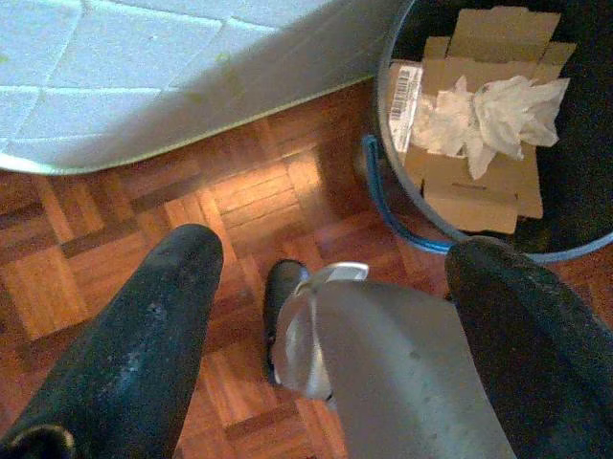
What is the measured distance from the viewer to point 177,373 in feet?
0.221

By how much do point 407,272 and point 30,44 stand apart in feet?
1.730

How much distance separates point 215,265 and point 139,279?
0.025m

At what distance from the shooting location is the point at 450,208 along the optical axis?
0.423m

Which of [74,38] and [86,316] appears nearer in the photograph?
[74,38]

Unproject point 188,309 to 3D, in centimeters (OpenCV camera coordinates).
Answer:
(-2.2, 1.5, 7.2)

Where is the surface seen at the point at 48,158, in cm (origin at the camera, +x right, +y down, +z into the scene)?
(-27.9, -7.9, 41.5)

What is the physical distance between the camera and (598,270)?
0.622 meters

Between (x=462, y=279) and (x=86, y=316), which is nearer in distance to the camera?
(x=462, y=279)

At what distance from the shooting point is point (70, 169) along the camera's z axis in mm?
478

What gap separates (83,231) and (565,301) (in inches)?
25.50

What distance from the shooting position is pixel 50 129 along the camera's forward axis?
1.145ft

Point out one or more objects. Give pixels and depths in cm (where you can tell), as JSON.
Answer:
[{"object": "parquet floor", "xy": [239, 201], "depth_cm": 59.9}, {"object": "blue band", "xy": [383, 206]}, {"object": "crumpled white tissue wad", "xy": [488, 114], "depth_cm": 43.9}]

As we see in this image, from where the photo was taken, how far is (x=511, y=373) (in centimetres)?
7.4

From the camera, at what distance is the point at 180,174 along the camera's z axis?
1.934 feet

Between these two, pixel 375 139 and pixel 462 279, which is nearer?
pixel 462 279

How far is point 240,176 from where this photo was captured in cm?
59.5

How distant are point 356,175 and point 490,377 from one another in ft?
1.718
